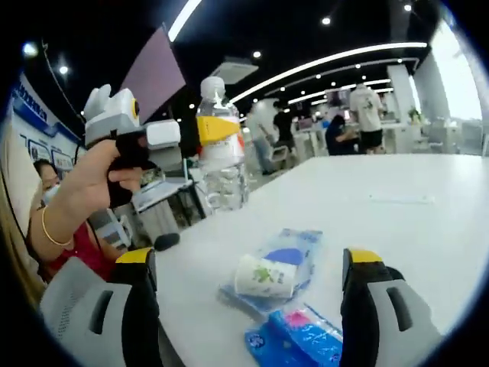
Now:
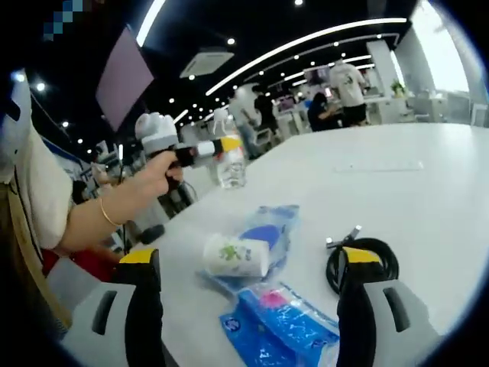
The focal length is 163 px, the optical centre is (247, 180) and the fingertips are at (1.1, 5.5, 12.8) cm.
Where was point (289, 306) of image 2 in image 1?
[311, 324]
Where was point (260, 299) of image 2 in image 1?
[285, 318]
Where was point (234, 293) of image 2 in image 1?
[263, 312]
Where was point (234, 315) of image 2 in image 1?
[260, 332]
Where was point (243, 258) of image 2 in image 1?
[276, 281]
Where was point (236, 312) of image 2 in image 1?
[262, 330]
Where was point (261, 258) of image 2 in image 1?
[291, 281]
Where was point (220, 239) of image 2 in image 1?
[252, 260]
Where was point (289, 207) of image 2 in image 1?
[313, 232]
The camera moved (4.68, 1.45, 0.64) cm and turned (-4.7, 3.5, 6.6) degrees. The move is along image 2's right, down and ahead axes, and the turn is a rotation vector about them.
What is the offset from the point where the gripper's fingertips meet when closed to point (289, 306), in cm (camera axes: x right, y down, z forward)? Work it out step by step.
Same point in image 1: (311, 324)
Lens distortion: too large to triangulate
Depth by eye ≈ 15.0 cm
Right of the camera ≈ 5.1 cm
Down from the camera ≈ 15.5 cm
From the fingertips = (right, down, depth) − fingertips = (5.1, 15.5, 15.0) − (1.1, 5.5, 12.8) = (4.0, 10.0, 2.2) cm
Would the fingertips close on that exact spot? no
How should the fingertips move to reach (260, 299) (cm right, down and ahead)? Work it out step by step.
Same point in image 1: (285, 318)
Lens distortion: too large to triangulate
Depth by eye ≈ 17.1 cm
Right of the camera ≈ 1.6 cm
Down from the camera ≈ 15.6 cm
From the fingertips = (right, down, depth) − fingertips = (1.6, 15.6, 17.1) − (1.1, 5.5, 12.8) = (0.5, 10.1, 4.3) cm
Would the fingertips close on that exact spot? no
